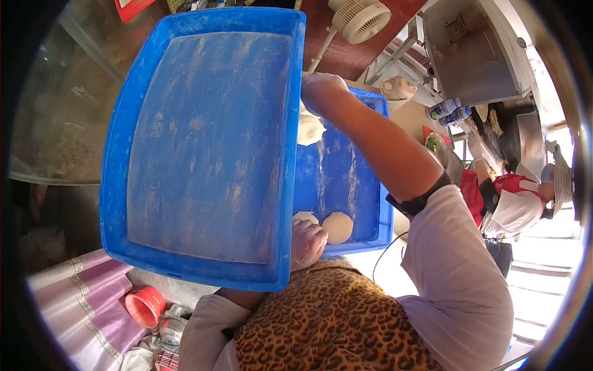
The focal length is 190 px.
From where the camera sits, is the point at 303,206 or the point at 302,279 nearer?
the point at 302,279

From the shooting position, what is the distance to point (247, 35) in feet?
0.981

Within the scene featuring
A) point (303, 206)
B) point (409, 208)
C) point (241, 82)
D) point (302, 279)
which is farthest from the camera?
point (303, 206)

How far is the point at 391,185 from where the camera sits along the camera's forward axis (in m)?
0.278

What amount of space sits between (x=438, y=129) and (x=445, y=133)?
6.9 cm

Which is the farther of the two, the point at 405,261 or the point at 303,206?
the point at 303,206

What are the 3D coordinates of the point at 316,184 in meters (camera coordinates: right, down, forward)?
(0.043, 0.016, 0.518)

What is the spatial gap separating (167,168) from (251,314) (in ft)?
0.993

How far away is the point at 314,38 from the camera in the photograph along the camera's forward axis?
1052 millimetres

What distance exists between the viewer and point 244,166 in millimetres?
276

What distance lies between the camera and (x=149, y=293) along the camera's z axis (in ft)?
2.757

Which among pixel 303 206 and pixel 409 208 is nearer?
pixel 409 208

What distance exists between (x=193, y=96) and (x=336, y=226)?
461mm

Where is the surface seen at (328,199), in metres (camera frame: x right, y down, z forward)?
(0.075, 0.057, 0.520)

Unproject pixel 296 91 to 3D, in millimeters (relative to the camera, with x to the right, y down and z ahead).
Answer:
(-5, -114, 233)

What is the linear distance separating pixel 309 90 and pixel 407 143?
0.195 m

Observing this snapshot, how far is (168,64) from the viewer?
261mm

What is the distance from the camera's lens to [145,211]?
9.29 inches

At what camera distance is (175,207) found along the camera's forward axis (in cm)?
25.0

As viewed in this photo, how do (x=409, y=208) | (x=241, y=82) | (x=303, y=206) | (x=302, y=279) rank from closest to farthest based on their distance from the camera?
1. (x=409, y=208)
2. (x=241, y=82)
3. (x=302, y=279)
4. (x=303, y=206)

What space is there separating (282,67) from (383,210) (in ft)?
1.523

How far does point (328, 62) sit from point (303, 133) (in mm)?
1050

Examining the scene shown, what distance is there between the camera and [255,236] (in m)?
0.271
